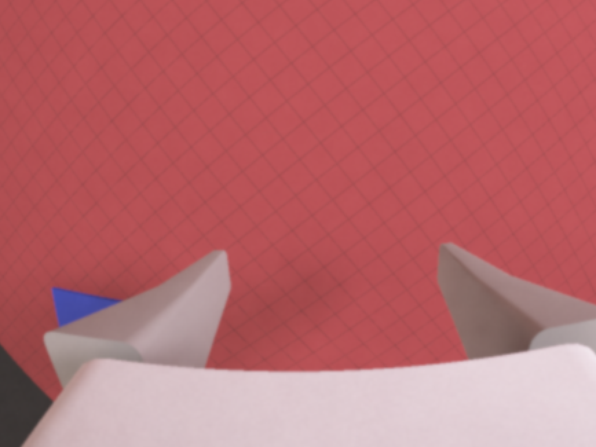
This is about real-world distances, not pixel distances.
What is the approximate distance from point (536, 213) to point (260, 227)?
133mm

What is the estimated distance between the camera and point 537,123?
16.9 cm

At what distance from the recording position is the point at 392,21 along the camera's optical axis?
16.0 cm

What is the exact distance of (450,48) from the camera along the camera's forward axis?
6.39 inches

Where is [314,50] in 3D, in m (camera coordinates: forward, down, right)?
(0.166, -0.073, 0.006)

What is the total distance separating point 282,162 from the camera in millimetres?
182

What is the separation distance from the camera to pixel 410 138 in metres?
0.18

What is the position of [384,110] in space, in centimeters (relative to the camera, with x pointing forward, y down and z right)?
(17.3, -4.8, 3.7)

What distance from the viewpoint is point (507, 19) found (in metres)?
0.16

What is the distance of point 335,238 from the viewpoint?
191mm

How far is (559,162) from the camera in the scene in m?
0.17

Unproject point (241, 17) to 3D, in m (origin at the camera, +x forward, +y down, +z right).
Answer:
(0.164, -0.087, -0.025)

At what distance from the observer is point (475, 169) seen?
0.18 meters
